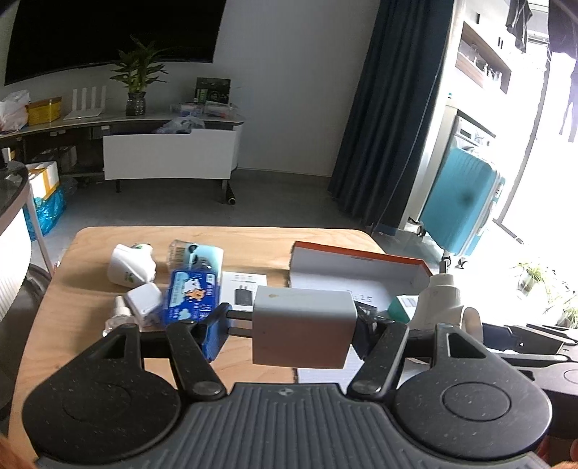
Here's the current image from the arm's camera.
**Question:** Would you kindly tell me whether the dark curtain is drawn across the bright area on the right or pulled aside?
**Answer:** Pulled aside

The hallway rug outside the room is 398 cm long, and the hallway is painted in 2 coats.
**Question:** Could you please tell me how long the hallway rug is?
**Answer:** The hallway rug is 398 cm long.

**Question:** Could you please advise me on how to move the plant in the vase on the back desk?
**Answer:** Hold the vase firmly with both hands and keep it upright so that nothing spills.

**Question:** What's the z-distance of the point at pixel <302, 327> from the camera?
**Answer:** approximately 4.5 inches

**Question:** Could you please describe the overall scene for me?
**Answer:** A black gripper reaches over a wooden-topped table holding small white items, boxes and a white tray with a reddish rim. Behind it is a room with a long desk against the wall, a potted plant and a dark screen above. A dark curtain hangs on the right beside a bright area with hanging clothes.

